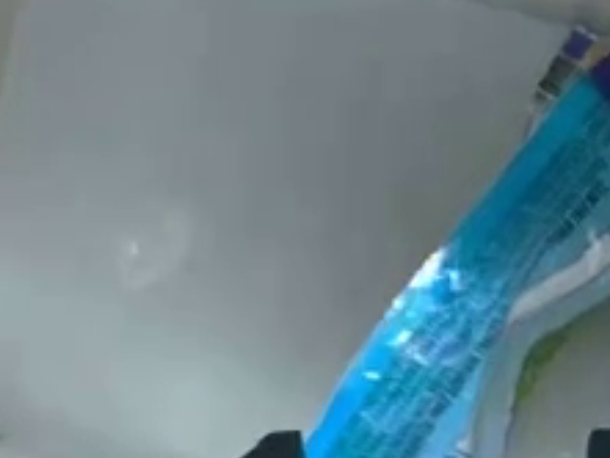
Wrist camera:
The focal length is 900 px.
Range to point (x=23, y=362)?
about 21.2 cm
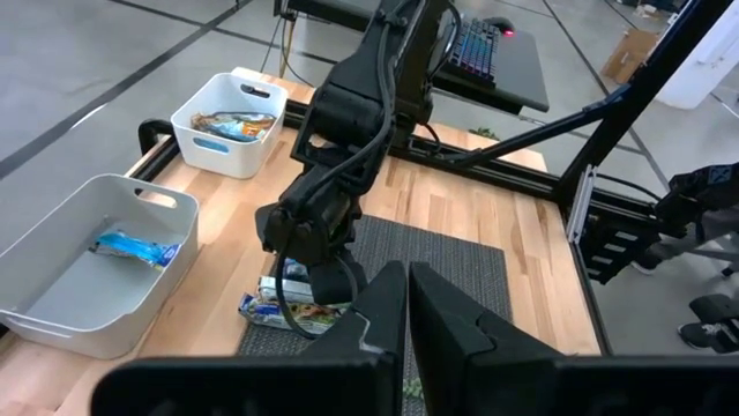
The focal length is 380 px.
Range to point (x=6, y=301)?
about 38.3 cm
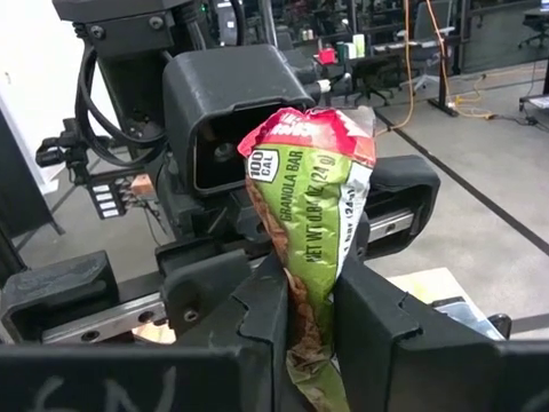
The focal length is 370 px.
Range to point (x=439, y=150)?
about 349.1 cm
